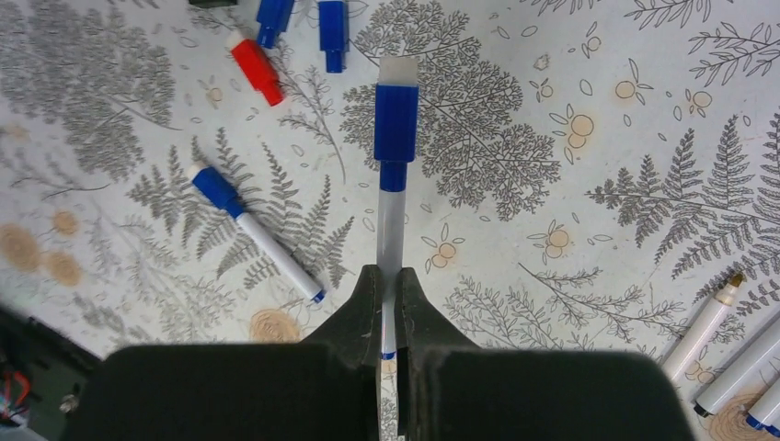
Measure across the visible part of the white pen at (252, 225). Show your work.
Real size ≈ 11.6 cm
Opposite edges: (192, 165), (323, 296)
Apparent size = √((323 − 192)² + (296 − 165)²) = 185 px
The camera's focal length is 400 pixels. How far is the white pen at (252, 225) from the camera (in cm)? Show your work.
Distance = focal length × real size ÷ apparent size = 400 × 11.6 ÷ 185 = 25.1 cm
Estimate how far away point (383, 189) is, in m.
0.130
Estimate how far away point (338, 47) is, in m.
0.201
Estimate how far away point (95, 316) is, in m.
0.306
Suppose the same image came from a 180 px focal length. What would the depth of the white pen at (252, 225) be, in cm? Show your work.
Distance = focal length × real size ÷ apparent size = 180 × 11.6 ÷ 185 = 11.3 cm
